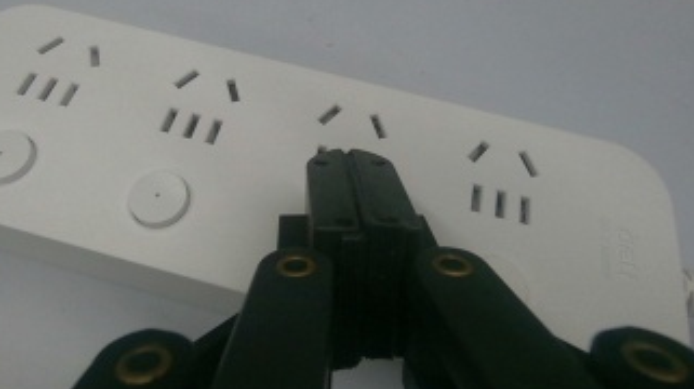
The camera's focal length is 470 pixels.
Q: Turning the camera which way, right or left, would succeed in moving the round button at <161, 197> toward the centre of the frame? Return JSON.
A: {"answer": "left"}
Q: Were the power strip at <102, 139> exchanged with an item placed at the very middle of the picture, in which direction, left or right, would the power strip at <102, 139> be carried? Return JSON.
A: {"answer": "right"}
